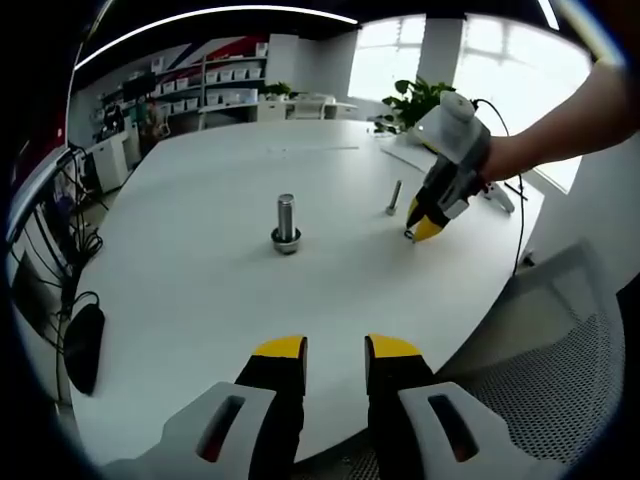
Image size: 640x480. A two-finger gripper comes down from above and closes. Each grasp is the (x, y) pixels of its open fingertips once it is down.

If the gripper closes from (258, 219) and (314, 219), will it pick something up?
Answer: Yes

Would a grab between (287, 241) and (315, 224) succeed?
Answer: No

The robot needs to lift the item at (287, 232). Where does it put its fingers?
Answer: [[268, 222], [304, 222]]

